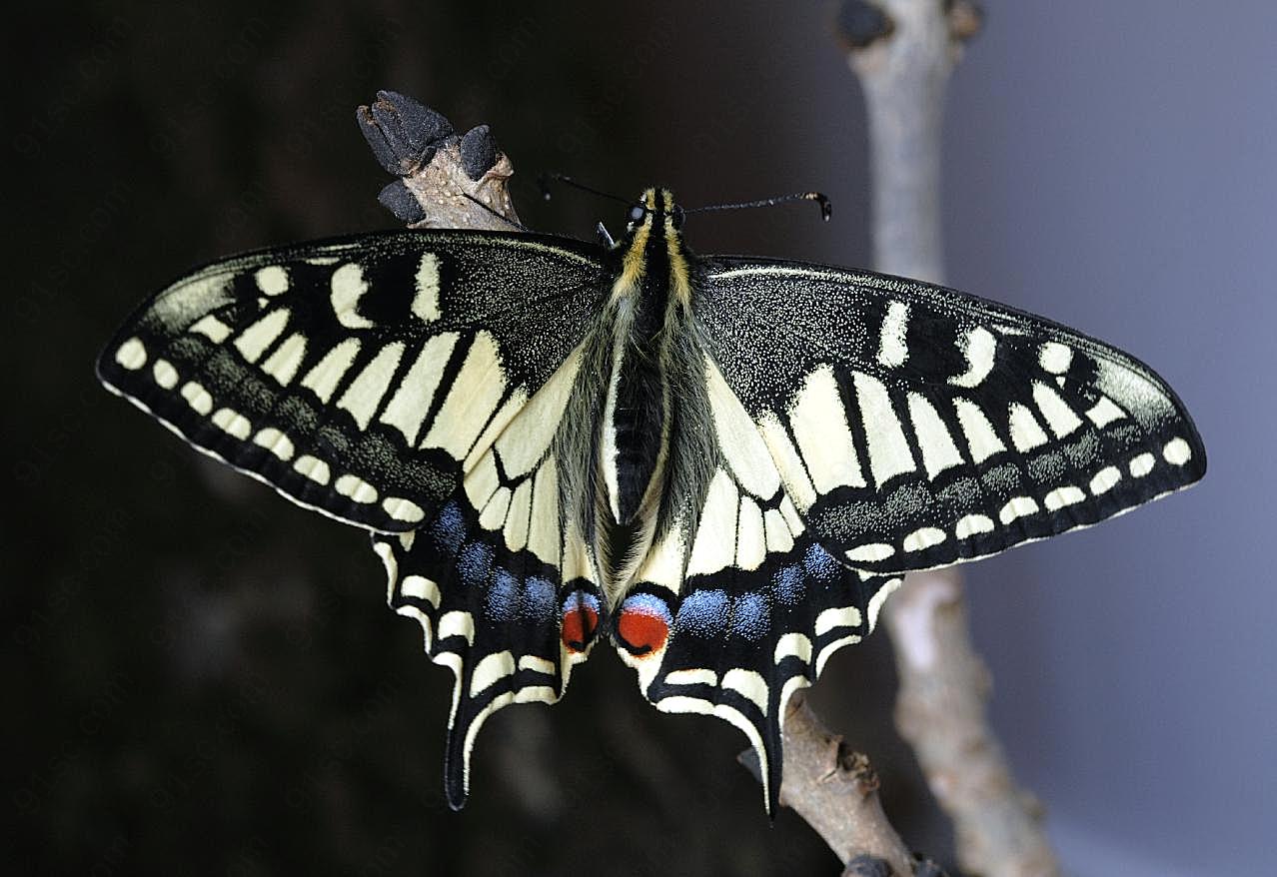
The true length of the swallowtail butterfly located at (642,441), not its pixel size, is 7.4 centimeters.
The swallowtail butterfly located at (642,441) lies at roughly 13.1 centimeters from the camera.
